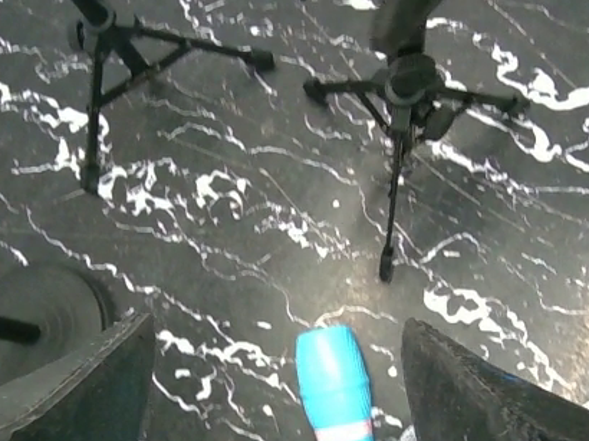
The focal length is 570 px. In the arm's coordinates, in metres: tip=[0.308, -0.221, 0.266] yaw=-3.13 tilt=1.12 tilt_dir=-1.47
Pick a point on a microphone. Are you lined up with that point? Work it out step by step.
Microphone: pixel (334, 384)
Spot straight below the gripper: (339, 371)
Error right in the picture ≈ -0.003 m
Error up in the picture ≈ -0.008 m
Picture right, in the arm's axes = (cos(yaw), sin(yaw)) = (cos(-3.13), sin(-3.13)) = (-1.000, -0.012)
Picture up, in the arm's axes = (-sin(yaw), cos(yaw)) = (0.012, -1.000)
Move = error right × picture right + error up × picture up = -0.003 × (-1.000, -0.012) + (-0.008) × (0.012, -1.000) = (0.003, 0.008) m
Target = tip + move = (0.308, -0.221) + (0.003, 0.008) = (0.311, -0.213) m
Distance to move = √(0.003² + 0.008²) = 0.009 m
Lined up (within 0.02 m)? 0.009 < 0.02, so yes
